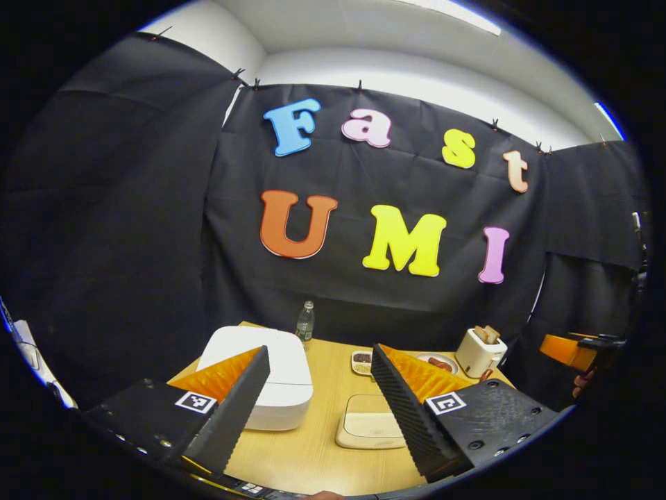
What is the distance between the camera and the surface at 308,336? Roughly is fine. Around 71 cm.
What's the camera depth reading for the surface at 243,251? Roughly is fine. Around 85 cm.
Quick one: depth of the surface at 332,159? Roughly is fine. Around 83 cm.
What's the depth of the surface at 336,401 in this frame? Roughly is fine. Around 46 cm.
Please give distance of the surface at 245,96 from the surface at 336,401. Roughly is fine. Around 143 cm.
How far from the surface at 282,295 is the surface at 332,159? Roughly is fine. Around 66 cm.
